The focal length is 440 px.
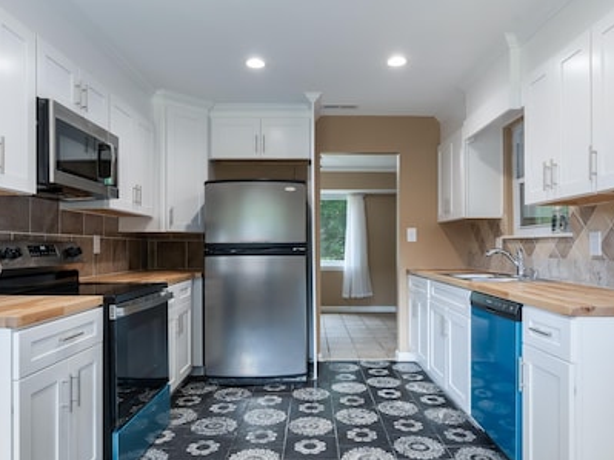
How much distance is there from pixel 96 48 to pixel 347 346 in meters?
3.53

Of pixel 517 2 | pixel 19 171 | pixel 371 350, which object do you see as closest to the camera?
pixel 19 171

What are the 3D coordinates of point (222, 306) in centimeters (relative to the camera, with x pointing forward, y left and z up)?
(341, 66, -61)

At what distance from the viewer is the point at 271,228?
3.43 m

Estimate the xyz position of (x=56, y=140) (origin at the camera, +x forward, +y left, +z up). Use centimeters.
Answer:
(206, 115, 40)

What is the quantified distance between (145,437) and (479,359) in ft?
6.02

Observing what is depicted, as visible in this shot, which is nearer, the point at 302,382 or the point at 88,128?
the point at 88,128

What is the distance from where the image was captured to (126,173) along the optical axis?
3.08 m

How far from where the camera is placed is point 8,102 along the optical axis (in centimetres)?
183

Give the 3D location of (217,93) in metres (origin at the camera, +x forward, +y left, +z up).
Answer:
(3.62, 0.72, 1.10)

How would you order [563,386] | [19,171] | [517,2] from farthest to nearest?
[517,2] > [19,171] > [563,386]

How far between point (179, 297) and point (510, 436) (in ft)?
7.35

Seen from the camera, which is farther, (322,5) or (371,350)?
(371,350)

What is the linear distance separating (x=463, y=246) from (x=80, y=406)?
11.2 ft

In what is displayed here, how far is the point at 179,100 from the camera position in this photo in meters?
3.73

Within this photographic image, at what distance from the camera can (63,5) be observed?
2.32m

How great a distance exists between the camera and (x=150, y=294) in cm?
242

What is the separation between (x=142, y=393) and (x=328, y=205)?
18.7 ft

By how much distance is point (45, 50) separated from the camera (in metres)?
2.12

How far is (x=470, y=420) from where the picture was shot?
263 centimetres

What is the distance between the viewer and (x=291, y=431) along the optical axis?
250 cm

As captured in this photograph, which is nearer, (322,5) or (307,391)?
(322,5)

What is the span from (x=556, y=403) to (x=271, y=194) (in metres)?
2.38
